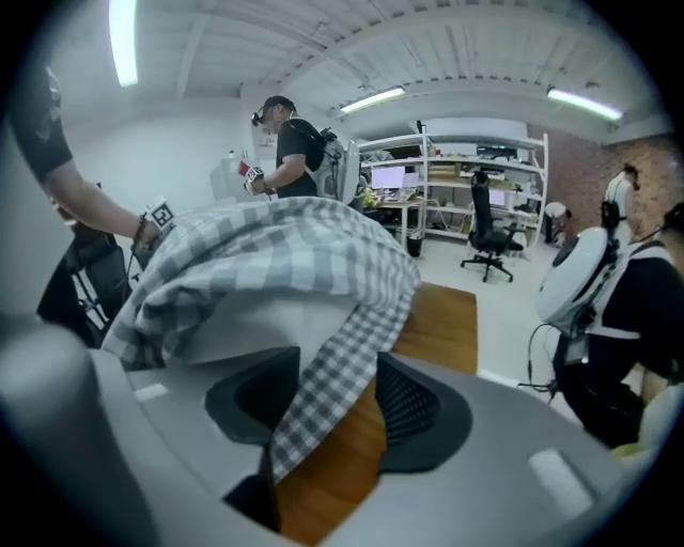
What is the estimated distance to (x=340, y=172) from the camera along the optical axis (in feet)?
3.18

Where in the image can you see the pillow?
(246, 321)
